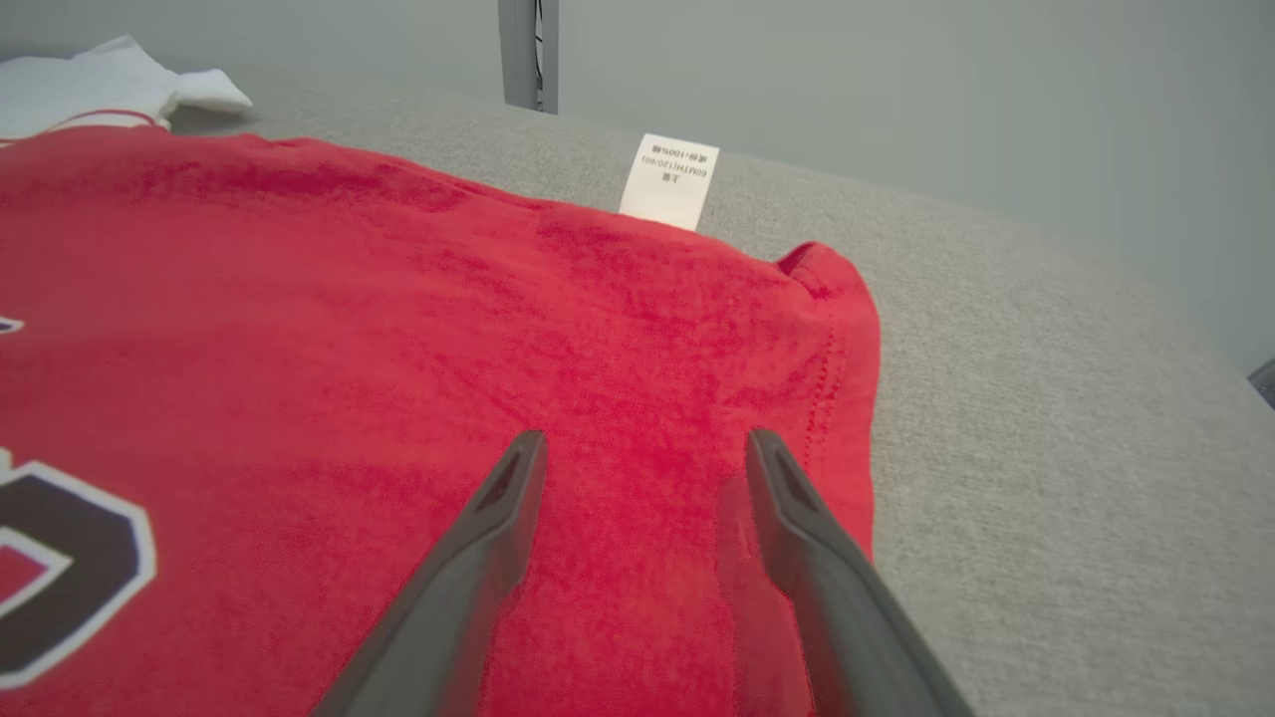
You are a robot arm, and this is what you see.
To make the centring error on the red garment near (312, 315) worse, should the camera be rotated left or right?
right
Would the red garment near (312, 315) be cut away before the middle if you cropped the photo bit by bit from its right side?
no
